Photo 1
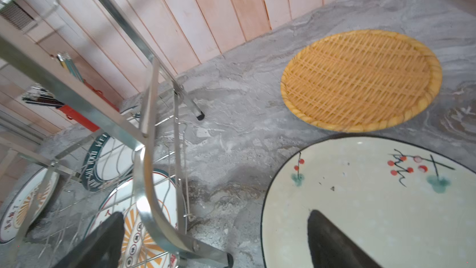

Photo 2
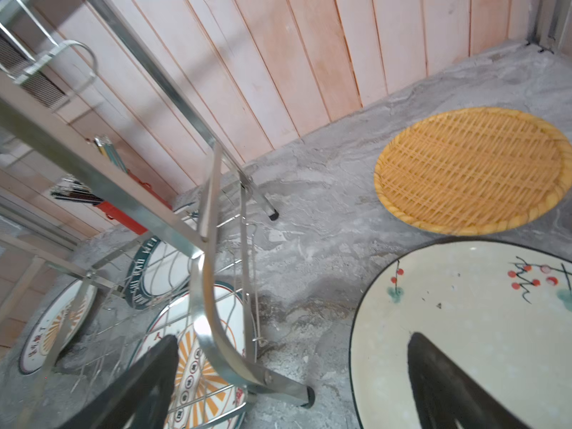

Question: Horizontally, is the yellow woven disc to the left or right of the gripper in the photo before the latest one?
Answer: right

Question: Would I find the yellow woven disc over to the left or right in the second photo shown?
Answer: right

